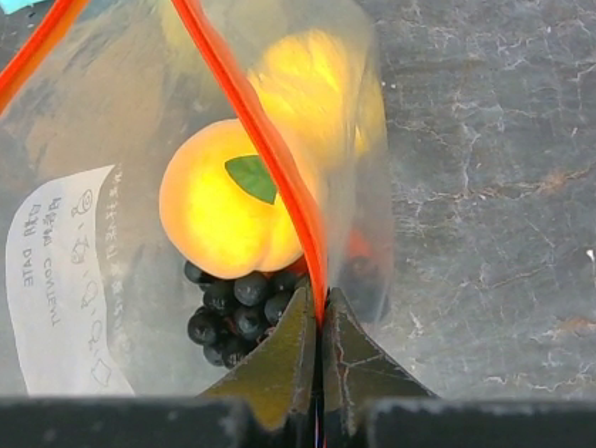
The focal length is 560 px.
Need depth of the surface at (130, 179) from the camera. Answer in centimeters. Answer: 36.7 cm
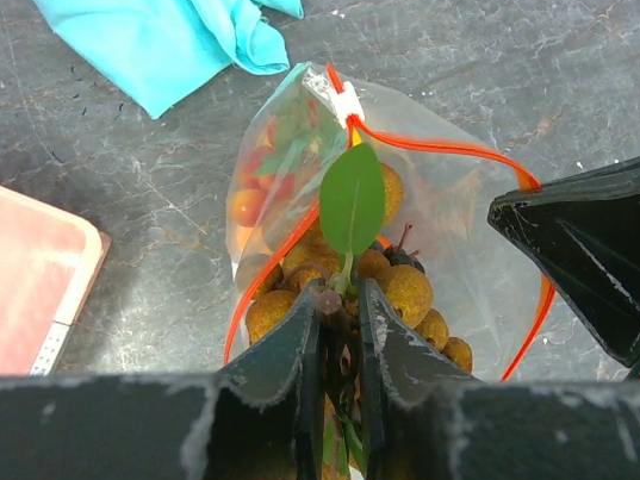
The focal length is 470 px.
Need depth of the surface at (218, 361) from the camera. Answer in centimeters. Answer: 39.6 cm
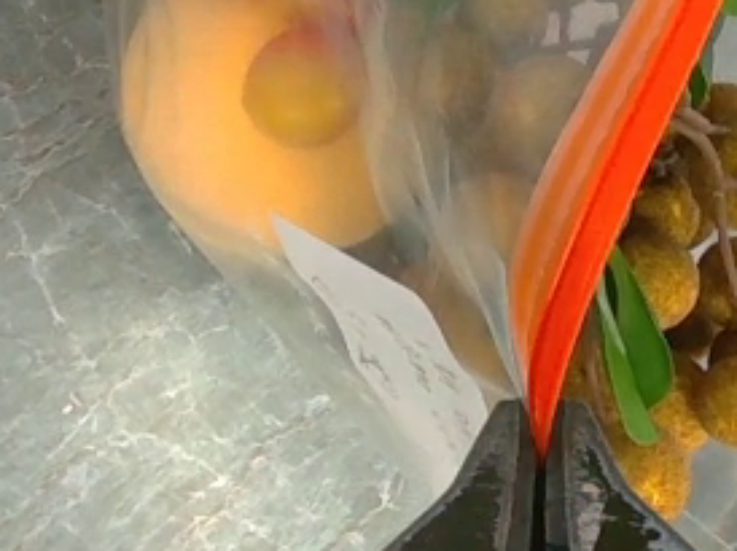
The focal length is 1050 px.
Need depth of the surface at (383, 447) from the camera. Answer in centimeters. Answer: 39.1 cm
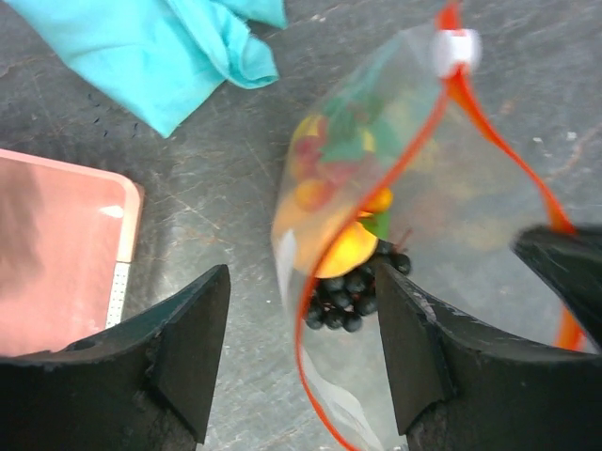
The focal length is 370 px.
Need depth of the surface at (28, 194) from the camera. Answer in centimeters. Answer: 33.0 cm
